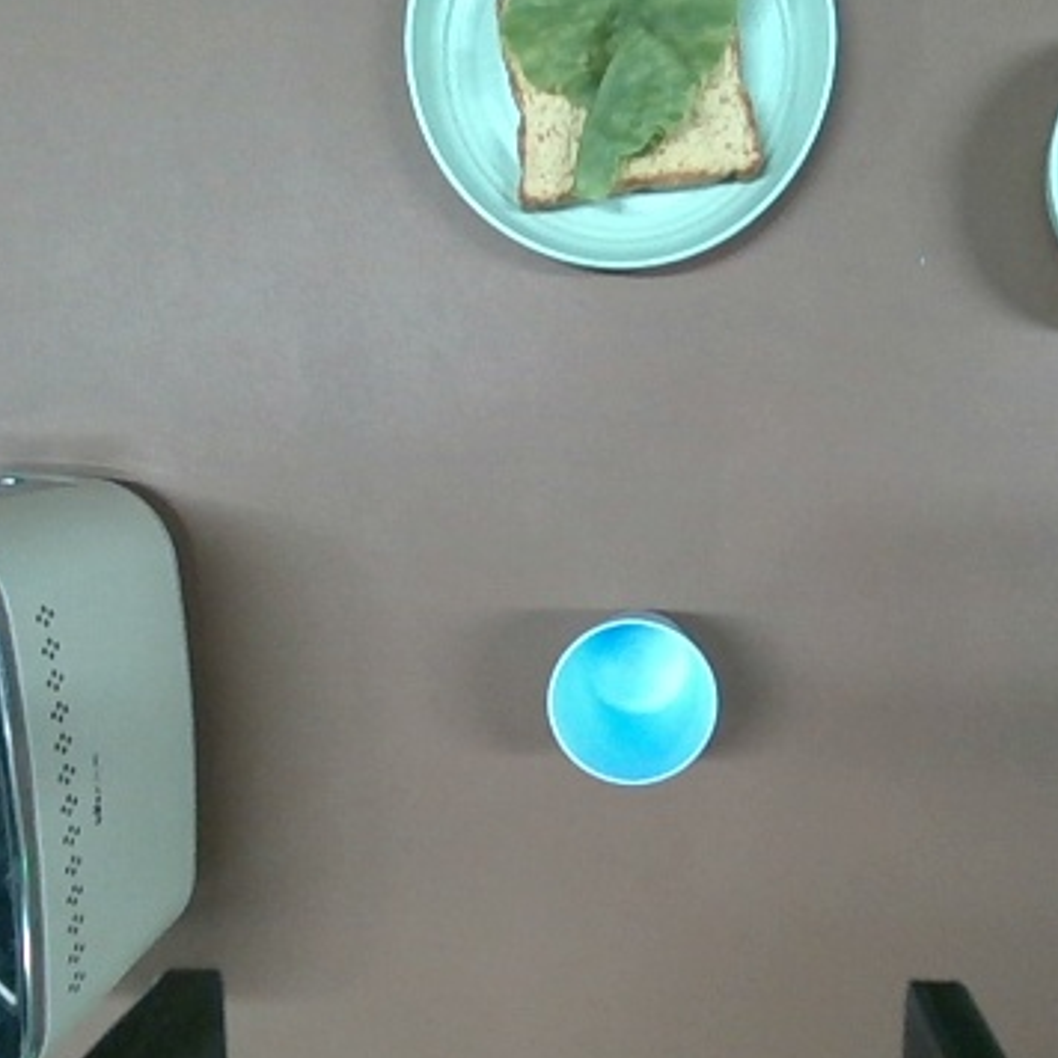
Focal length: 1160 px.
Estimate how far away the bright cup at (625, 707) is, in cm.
60.1
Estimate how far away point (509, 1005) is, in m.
0.640
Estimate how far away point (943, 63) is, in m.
0.548
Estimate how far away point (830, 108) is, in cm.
55.3
